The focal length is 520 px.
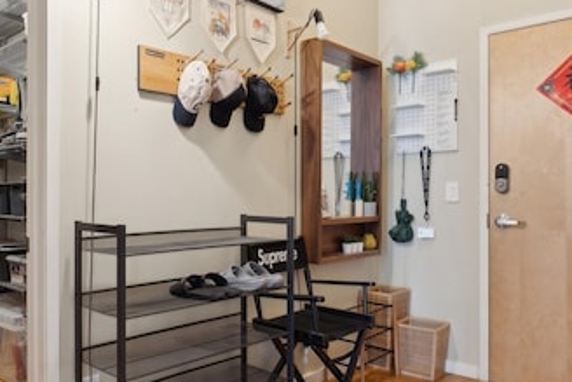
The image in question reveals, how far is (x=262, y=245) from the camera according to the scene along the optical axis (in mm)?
2582

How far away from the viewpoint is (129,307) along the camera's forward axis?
75.4 inches

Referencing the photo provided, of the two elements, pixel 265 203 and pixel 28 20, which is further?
pixel 265 203

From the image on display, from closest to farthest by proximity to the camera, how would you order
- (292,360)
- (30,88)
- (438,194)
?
(30,88)
(292,360)
(438,194)

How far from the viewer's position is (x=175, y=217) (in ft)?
7.57

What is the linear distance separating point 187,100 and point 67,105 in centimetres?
55

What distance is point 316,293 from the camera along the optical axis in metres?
3.26

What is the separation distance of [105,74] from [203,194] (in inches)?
29.4

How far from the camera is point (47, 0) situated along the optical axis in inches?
69.9

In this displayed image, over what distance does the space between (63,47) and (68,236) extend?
0.72m

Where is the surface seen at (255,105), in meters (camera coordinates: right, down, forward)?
(-0.17, -0.43, 2.65)

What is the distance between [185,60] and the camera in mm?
2347

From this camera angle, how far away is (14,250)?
9.61 feet

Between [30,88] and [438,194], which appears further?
[438,194]

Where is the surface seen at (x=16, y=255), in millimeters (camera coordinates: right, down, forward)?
(-1630, 392, 2889)

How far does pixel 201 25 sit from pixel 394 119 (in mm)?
1795

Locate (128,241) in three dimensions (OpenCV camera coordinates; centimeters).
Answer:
(-65, 21, 205)

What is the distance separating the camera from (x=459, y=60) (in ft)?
11.8

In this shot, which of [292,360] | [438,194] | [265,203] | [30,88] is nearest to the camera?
[30,88]

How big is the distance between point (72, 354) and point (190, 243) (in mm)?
633

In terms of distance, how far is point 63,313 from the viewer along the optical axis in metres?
1.84

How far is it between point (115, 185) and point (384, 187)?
2.24m
